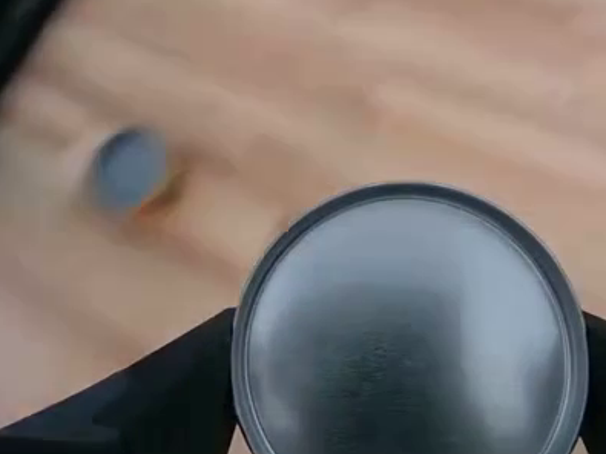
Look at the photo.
Q1. Camera distance of the surface at (270, 118), in inches? Return JSON.
A1. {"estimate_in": 15.2}

Q2. Camera distance of the can at (407, 368), in inches? Return JSON.
A2. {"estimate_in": 4.0}

Q3. Camera distance of the surface at (146, 448), in inches? Return JSON.
A3. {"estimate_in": 2.5}

Q4. Camera distance of the surface at (393, 22), in inches? Return JSON.
A4. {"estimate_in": 14.7}

Q5. Camera distance of the surface at (184, 39), in inches? Return JSON.
A5. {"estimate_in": 17.3}

Q6. Camera distance of the surface at (375, 263), in inches? Return JSON.
A6. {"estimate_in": 4.3}

Q7. Is the surface at (319, 258) or the surface at (246, 223) the nearer one? Return JSON.
A7. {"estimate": "surface at (319, 258)"}

